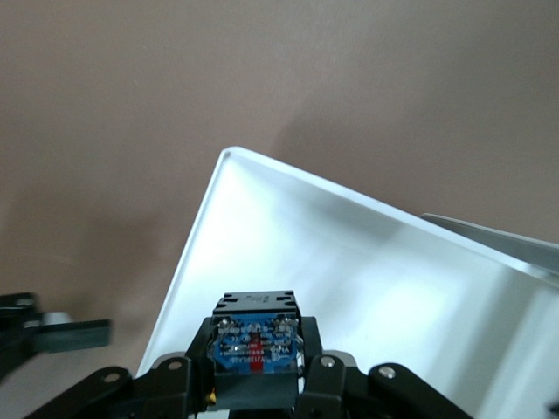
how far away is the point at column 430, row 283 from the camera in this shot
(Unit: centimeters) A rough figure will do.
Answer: approx. 26 cm
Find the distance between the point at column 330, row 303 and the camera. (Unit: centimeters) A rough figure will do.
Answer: approx. 27 cm
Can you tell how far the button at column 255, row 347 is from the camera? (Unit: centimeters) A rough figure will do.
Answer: approx. 13 cm
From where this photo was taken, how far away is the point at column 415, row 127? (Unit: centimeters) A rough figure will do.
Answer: approx. 29 cm
